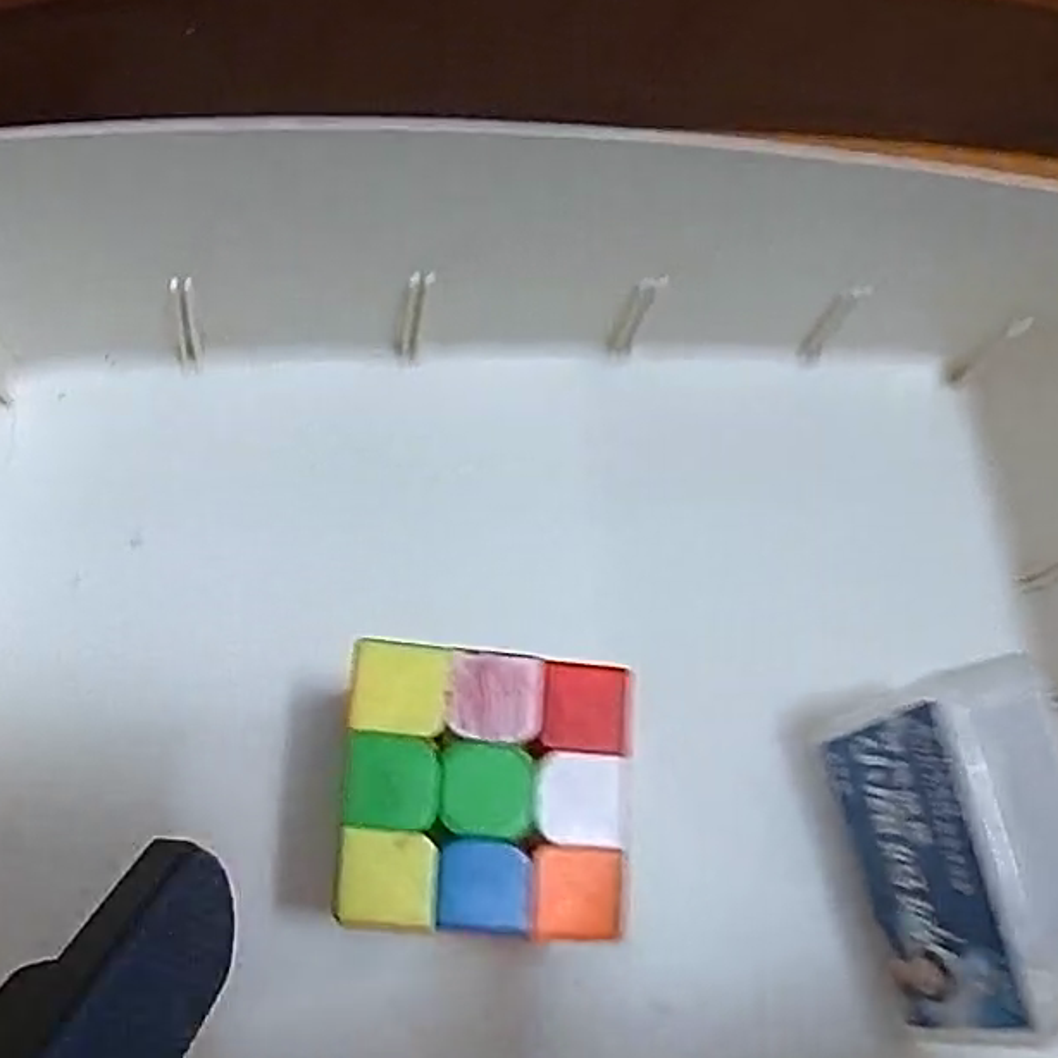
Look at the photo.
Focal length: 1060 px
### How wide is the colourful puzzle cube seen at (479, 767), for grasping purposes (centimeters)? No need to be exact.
Around 5 cm.

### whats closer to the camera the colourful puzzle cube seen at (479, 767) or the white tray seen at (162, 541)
The colourful puzzle cube.

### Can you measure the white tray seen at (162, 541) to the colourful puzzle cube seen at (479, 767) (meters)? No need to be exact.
Around 0.11 m.

